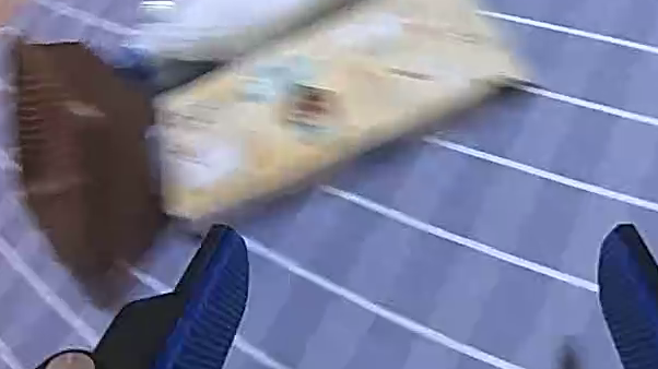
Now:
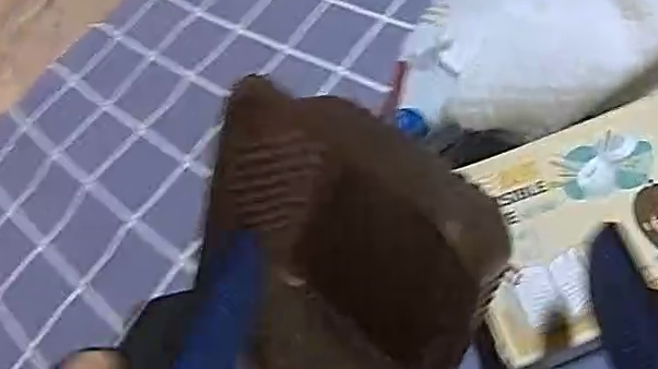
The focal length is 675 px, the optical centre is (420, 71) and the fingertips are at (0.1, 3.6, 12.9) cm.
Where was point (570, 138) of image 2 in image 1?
[258, 60]
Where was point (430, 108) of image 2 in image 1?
[149, 47]
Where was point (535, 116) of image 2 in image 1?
[227, 46]
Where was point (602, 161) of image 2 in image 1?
[278, 74]
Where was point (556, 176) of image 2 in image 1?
[242, 89]
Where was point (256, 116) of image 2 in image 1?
[21, 65]
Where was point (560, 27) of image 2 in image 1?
out of view
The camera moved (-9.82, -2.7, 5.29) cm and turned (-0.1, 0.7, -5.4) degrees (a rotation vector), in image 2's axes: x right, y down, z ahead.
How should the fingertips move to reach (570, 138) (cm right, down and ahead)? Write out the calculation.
Match in image 1: (258, 60)
Lens distortion: small
With the camera's turn undone = (258, 60) rotated by (0.1, -0.7, 5.4) degrees = (251, 43)
Shift in x = 251 − 570 = -319 px
Pixels from centre = 251 − 420 = -169 px
Depth = (focal length × move right − pixels from centre × move ahead) ÷ shift = (675 × (-9.82) − (-169) × 5.29) ÷ (-319) = (-6628.5 − (-894.01)) ÷ (-319) = -5734.49 ÷ (-319) = 18.0 cm
Right of the camera = (x − centre x) × depth ÷ focal length = (570 − 420) × 18.0 ÷ 675 = 4.0 cm
Down from the camera = (y − centre y) × depth ÷ focal length = (138 − 71) × 18.0 ÷ 675 = 1.8 cm
From the fingertips = (right, down, depth) − fingertips = (4.0, 1.8, 18.0) − (0.1, 3.6, 12.9) = (3.9, -1.8, 5.1) cm
Is that point where the fingertips would close? no
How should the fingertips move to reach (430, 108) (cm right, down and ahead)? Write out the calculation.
Match in image 1: (149, 47)
Lens distortion: large, but it mostly cancels out here
With the camera's turn undone = (149, 47) rotated by (0.1, -0.7, 5.4) degrees = (143, 20)
Shift in x = 143 − 430 = -287 px
Pixels from centre = 143 − 420 = -277 px
Depth = (focal length × move right − pixels from centre × move ahead) ÷ shift = (675 × (-9.82) − (-277) × 5.29) ÷ (-287) = (-6628.5 − (-1465.33)) ÷ (-287) = -5163.17 ÷ (-287) = 18.0 cm
Right of the camera = (x − centre x) × depth ÷ focal length = (430 − 420) × 18.0 ÷ 675 = 0.3 cm
Down from the camera = (y − centre y) × depth ÷ focal length = (108 − 71) × 18.0 ÷ 675 = 1.0 cm
From the fingertips = (right, down, depth) − fingertips = (0.3, 1.0, 18.0) − (0.1, 3.6, 12.9) = (0.2, -2.6, 5.1) cm
Is that point where the fingertips would close? no
